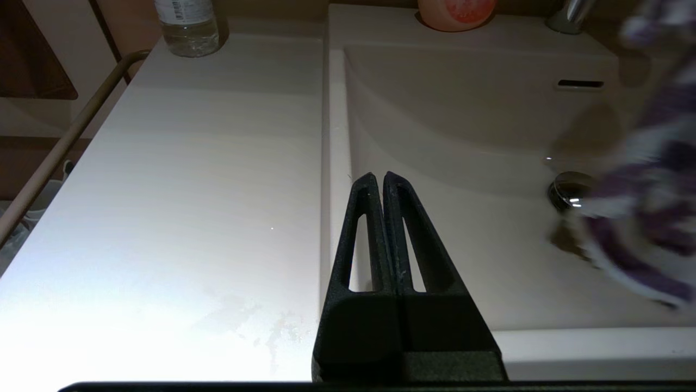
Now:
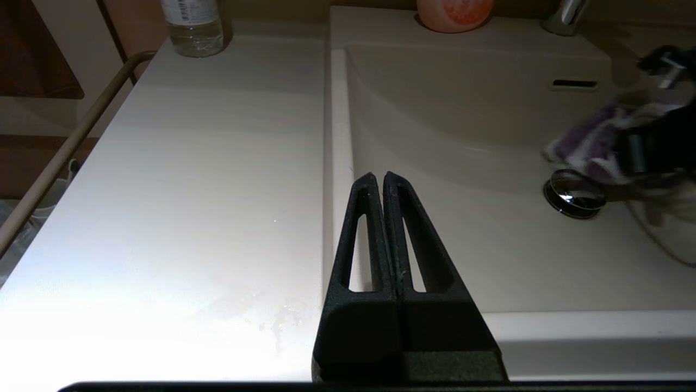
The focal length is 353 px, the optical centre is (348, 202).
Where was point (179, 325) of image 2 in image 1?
[170, 340]
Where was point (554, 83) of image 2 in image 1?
[560, 83]
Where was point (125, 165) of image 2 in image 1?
[117, 170]
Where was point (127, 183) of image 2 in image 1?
[118, 189]
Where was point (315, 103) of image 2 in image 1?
[313, 105]
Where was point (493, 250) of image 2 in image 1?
[497, 256]
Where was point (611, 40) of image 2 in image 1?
[618, 39]
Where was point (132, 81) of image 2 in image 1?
[126, 81]
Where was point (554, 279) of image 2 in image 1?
[559, 286]
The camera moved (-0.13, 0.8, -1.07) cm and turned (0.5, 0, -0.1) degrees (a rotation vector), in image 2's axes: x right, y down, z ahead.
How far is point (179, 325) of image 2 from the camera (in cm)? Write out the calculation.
Match in image 1: (170, 340)
Lens distortion: small
Corrected for the turn = (170, 340) rotated by (-0.5, 0, 0.1) degrees = (169, 343)
Shift in y = 343 − 325 = 18 px
Pixels from centre = 343 − 202 = 141 px
Depth = (focal length × move down − pixels from centre × move ahead) / shift = (353 × 0.8 − 141 × (-1.07)) / 18 = (282.4 − (-150.87)) / 18 = 433.27 / 18 = 24.1 cm
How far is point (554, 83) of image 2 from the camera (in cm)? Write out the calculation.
Match in image 1: (560, 83)
Lens distortion: small
Corrected for the turn = (560, 83) rotated by (-0.5, 0, 0.1) degrees = (560, 87)
Shift in x = 560 − 554 = 6 px, too small to triangulate
Depth ≈ 43.2 cm
